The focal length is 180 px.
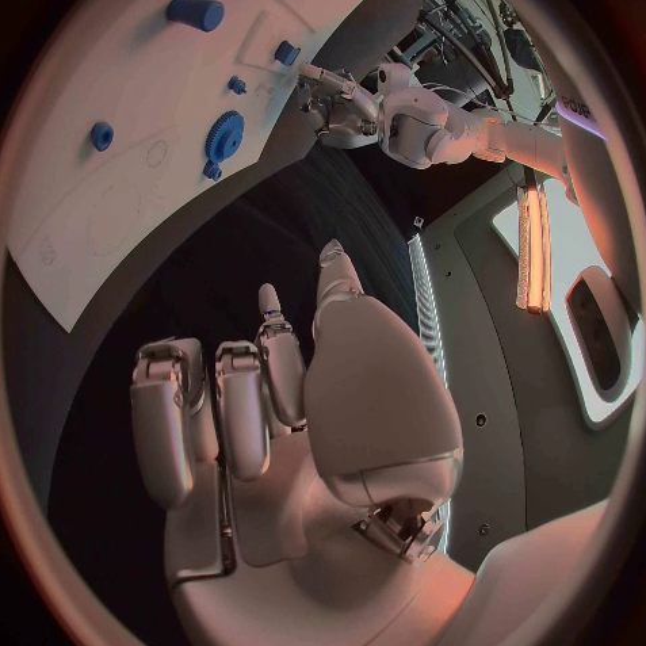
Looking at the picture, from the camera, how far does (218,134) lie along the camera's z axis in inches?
5.85

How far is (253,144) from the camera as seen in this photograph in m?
0.26

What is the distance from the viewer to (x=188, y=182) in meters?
0.17

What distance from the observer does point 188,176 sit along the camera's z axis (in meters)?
0.16
